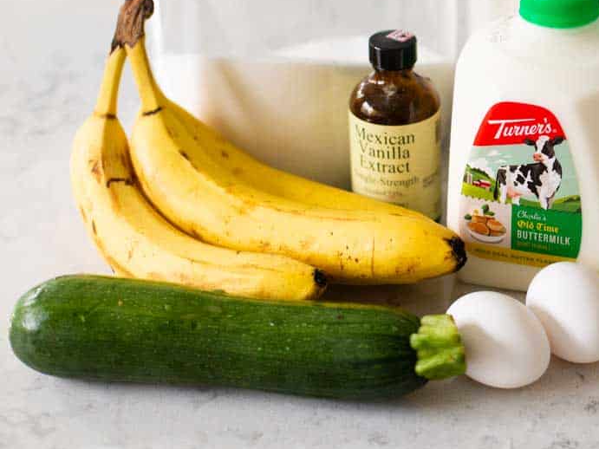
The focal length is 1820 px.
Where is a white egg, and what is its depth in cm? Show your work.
Position in the image: (500, 339)
Endpoints: (463, 296), (535, 380)
Span in pixels = sqrt((535 - 463)^2 + (380 - 296)^2) = 111 px
Actual span: about 5.7 cm
Depth = focal length * actual span / span in pixels = 1820 * 5.7 / 111 = 93.5 cm
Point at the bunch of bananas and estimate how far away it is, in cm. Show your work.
Position in the image: (228, 203)
Endpoints: (78, 134), (449, 271)
Span in pixels = sqrt((449 - 78)^2 + (271 - 134)^2) = 395 px
Actual span: about 21.9 cm
Depth = focal length * actual span / span in pixels = 1820 * 21.9 / 395 = 100.9 cm
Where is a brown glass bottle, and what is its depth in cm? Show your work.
Position in the image: (395, 128)
Endpoints: (387, 32), (406, 207)
Span in pixels = sqrt((406 - 387)^2 + (207 - 32)^2) = 176 px
Actual span: about 9.8 cm
Depth = focal length * actual span / span in pixels = 1820 * 9.8 / 176 = 101.3 cm
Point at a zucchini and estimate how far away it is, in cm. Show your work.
Position in the image: (228, 340)
Endpoints: (12, 322), (465, 362)
Span in pixels = sqrt((465 - 12)^2 + (362 - 322)^2) = 455 px
Actual span: about 23.0 cm
Depth = focal length * actual span / span in pixels = 1820 * 23.0 / 455 = 92.0 cm
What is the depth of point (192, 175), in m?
1.022
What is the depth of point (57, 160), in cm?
113.8
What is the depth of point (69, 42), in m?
1.274
